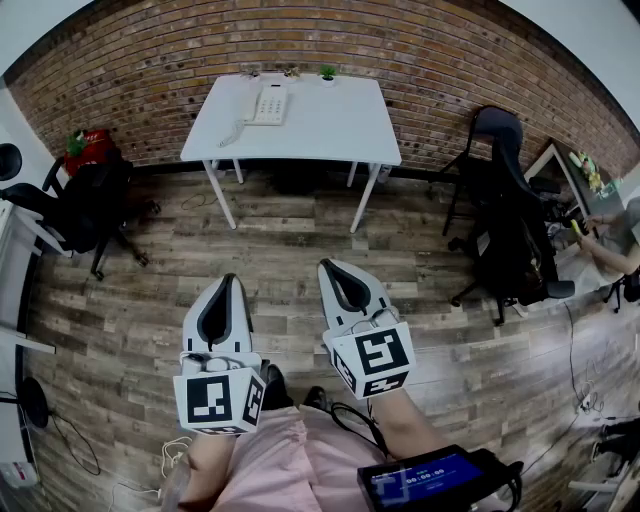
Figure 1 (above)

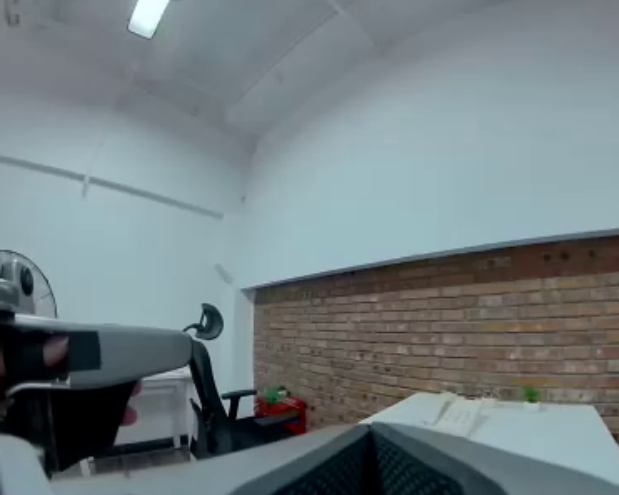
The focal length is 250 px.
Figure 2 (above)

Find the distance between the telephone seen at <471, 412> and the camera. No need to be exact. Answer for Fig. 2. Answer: About 0.56 metres
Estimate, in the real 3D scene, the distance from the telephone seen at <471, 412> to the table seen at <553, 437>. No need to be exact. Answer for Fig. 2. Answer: About 0.26 metres
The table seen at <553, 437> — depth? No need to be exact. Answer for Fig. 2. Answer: About 0.35 metres
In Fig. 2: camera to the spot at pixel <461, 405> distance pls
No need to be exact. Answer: About 0.61 metres
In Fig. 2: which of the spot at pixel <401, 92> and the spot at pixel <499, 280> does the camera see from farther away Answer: The spot at pixel <401, 92>
